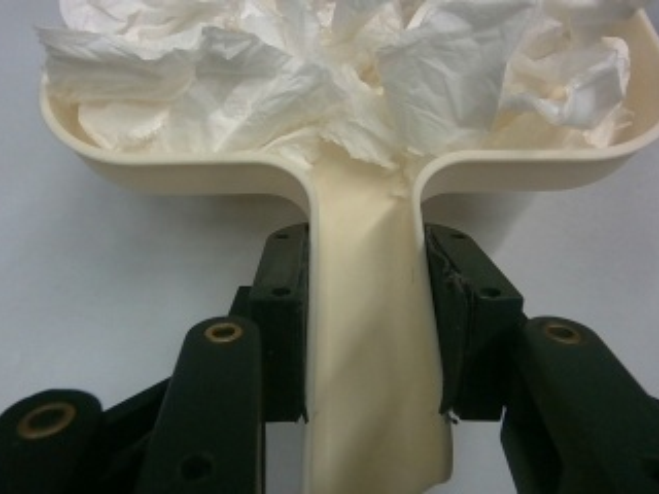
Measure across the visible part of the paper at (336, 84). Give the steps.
True size ≈ 14.2 cm
Edges: (48, 84), (627, 84)
Size in the image = 627 - 48 = 579 px
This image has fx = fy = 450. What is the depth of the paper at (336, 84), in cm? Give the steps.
Depth = focal length × true size / size in the image = 450 × 14.2 / 579 = 11.0 cm
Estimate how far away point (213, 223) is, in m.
0.18
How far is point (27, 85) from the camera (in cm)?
23.2
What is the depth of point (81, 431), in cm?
5.5
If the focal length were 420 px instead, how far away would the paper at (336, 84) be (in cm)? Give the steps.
Depth = focal length × true size / size in the image = 420 × 14.2 / 579 = 10.3 cm
